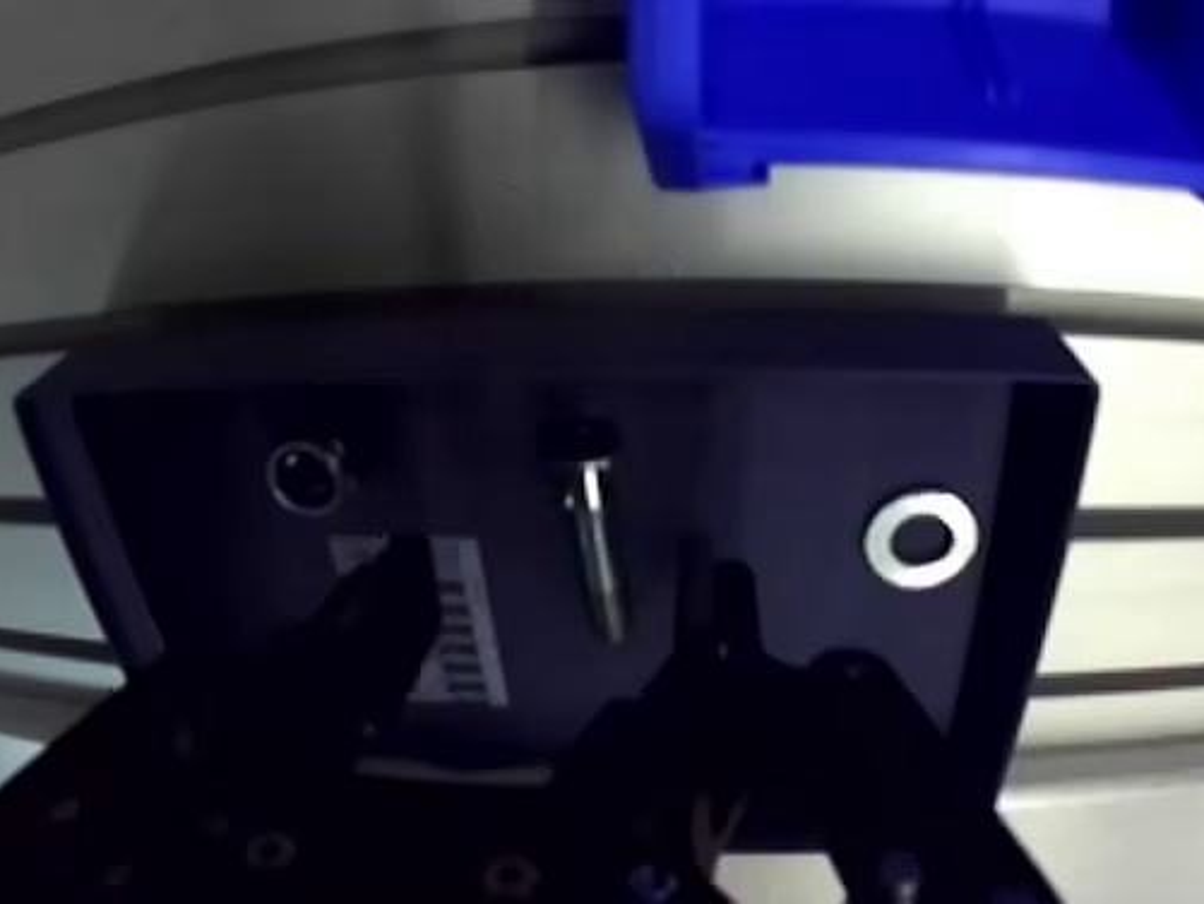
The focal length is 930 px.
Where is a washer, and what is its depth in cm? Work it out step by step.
Pixel: (926, 503)
Edges: (863, 540), (976, 540)
Span in the image = 976 - 863 = 113 px
True span ≈ 2.4 cm
Distance = focal length * true span / span in the image = 930 * 2.4 / 113 = 19.8 cm
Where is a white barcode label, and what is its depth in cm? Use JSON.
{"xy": [462, 669], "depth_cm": 21.0}
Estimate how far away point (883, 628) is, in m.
0.202
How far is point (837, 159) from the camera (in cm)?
12.2
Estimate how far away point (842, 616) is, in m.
0.200
